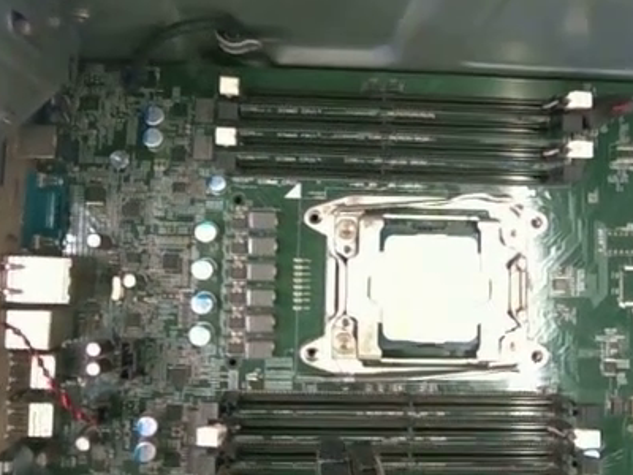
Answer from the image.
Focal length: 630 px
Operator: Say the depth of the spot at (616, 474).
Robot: approximately 265mm
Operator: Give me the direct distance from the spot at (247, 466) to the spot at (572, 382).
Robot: approximately 139mm
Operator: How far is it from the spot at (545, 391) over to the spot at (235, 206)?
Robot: approximately 151mm
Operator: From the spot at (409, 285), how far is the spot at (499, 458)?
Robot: approximately 80mm
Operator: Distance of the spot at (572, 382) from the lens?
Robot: approximately 265mm
